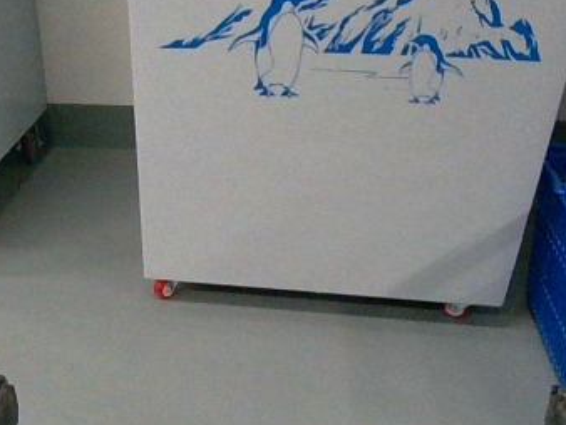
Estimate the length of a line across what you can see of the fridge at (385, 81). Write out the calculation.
True size ≈ 48.4 cm
Edge pixels: (133, 81), (565, 81)
Size in the image = 565 - 133 = 432 px
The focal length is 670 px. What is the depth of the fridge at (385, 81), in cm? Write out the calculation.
Distance = focal length × true size / size in the image = 670 × 48.4 / 432 = 75.1 cm
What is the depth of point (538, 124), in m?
0.754
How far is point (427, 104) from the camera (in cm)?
75.8
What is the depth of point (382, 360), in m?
0.878
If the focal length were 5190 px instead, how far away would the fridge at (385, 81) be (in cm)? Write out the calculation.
Distance = focal length × true size / size in the image = 5190 × 48.4 / 432 = 581.5 cm
